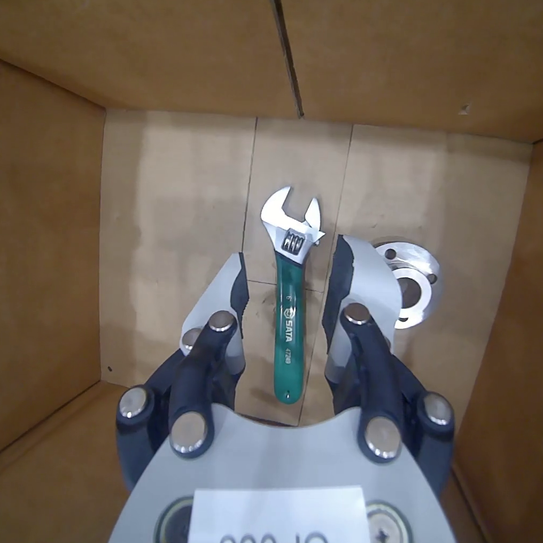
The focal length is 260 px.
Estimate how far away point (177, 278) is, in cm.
18.8
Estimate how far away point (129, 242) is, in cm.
18.9
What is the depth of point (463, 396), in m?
0.170
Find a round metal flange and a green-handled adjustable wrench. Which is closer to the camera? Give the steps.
Round metal flange: at (416, 271), depth ≈ 14.1 cm
Green-handled adjustable wrench: at (293, 238), depth ≈ 16.5 cm
Compare the depths: 14.1 < 16.5
Closer: round metal flange
